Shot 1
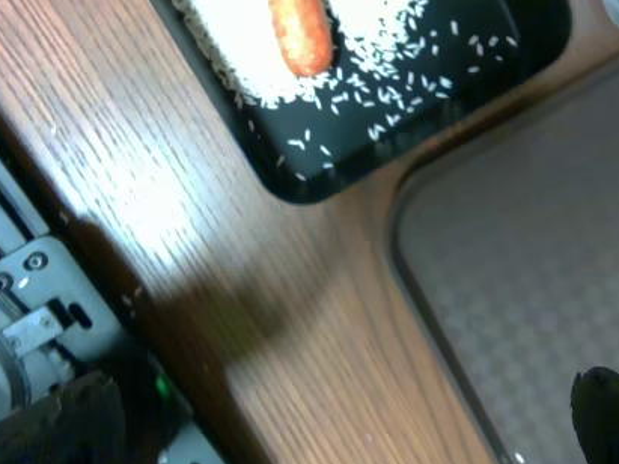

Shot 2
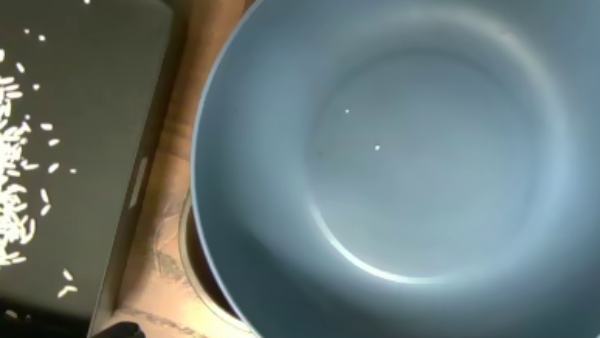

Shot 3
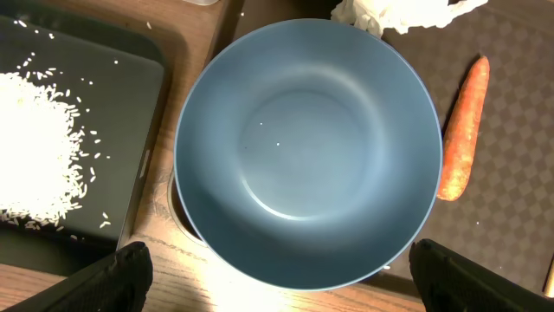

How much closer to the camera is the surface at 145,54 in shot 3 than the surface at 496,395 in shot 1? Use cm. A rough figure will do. 8 cm
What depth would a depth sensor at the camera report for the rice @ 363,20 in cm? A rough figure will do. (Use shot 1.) 27 cm
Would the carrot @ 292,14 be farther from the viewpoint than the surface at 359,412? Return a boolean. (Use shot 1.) false
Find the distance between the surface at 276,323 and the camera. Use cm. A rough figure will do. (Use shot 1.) 30 cm
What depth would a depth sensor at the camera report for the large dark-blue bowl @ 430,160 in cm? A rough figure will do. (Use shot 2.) 25 cm
